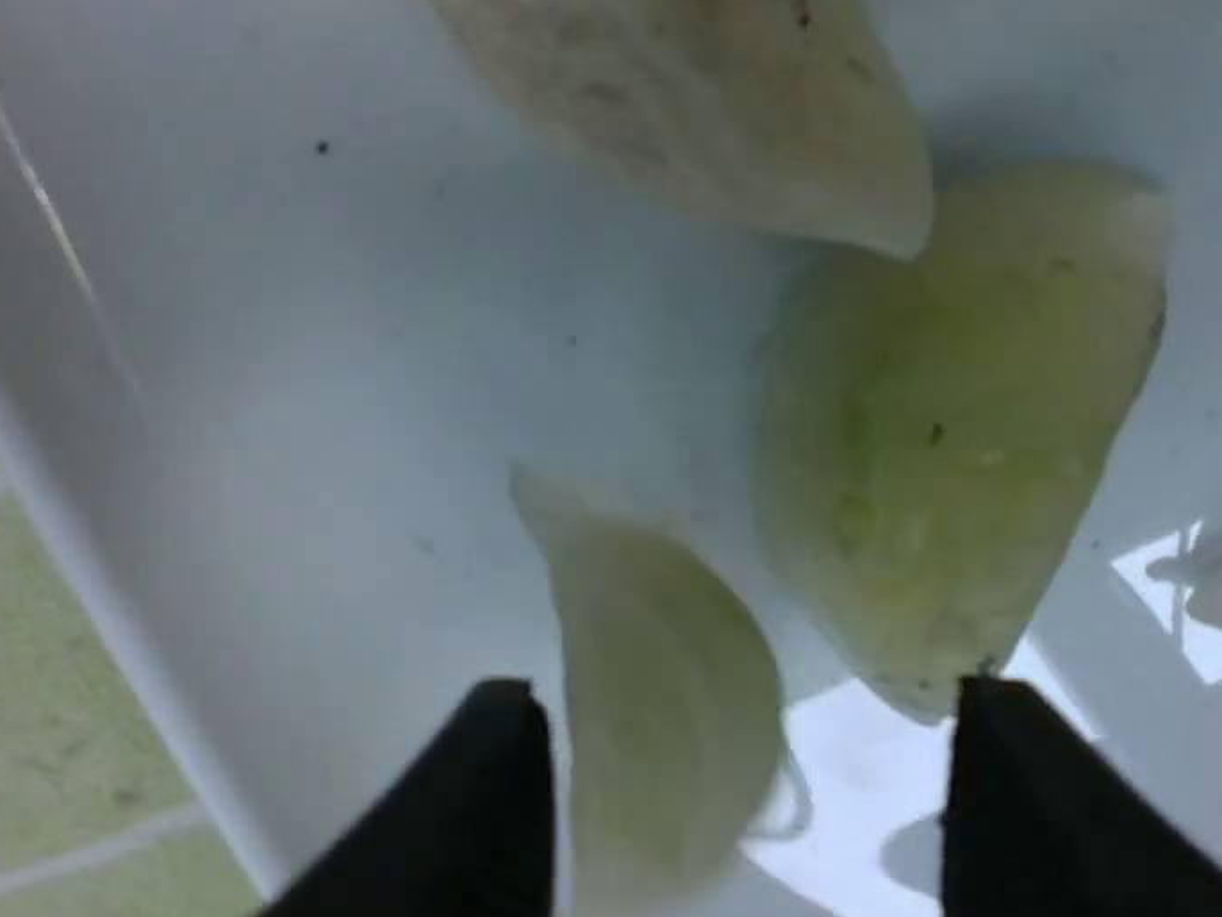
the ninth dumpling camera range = 6 in.
